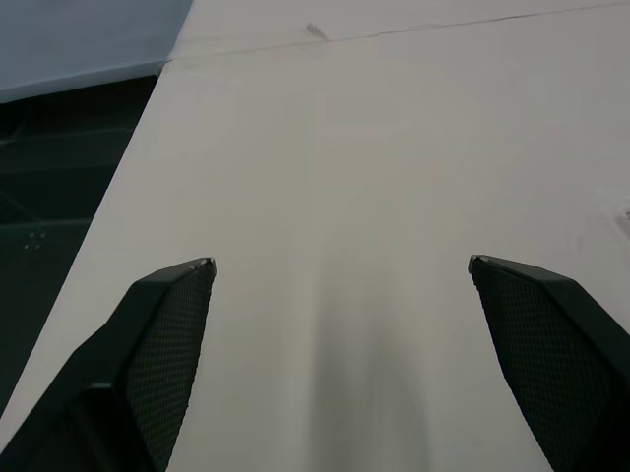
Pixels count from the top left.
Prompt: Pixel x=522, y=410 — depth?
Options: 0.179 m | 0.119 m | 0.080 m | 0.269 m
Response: 0.080 m

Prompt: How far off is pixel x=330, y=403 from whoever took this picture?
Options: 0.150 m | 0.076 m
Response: 0.150 m

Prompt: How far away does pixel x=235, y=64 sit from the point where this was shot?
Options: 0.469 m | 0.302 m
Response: 0.302 m

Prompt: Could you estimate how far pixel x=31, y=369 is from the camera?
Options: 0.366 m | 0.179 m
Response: 0.179 m

